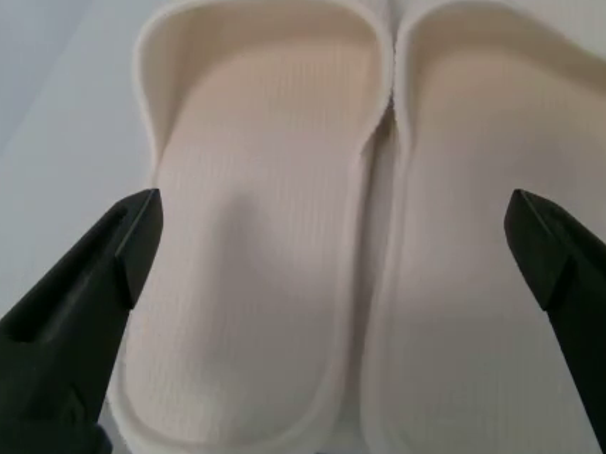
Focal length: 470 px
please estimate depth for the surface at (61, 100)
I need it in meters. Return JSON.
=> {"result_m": 0.224}
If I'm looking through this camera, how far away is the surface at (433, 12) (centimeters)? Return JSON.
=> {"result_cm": 16.5}
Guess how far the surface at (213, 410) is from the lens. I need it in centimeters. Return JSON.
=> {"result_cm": 14.8}
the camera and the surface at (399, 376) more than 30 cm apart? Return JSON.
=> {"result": false}
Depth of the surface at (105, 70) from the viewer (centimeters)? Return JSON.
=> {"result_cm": 23.1}
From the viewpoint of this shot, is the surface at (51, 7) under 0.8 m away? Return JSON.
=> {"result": true}
